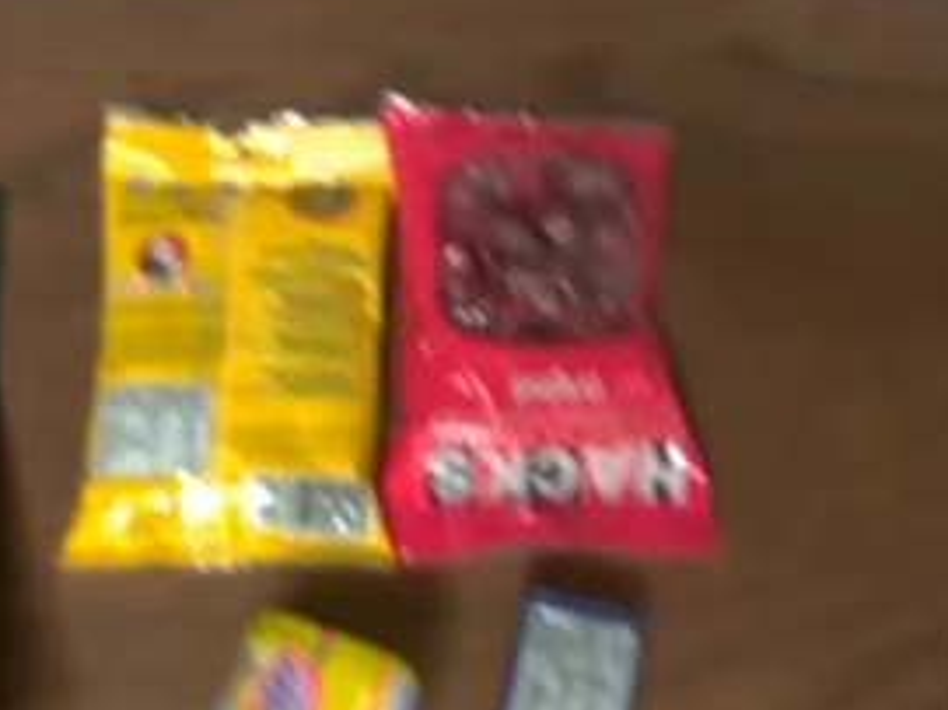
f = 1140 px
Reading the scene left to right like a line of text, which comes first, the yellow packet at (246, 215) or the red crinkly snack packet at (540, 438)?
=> the yellow packet
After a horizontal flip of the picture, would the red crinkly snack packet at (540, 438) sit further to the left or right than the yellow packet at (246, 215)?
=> left
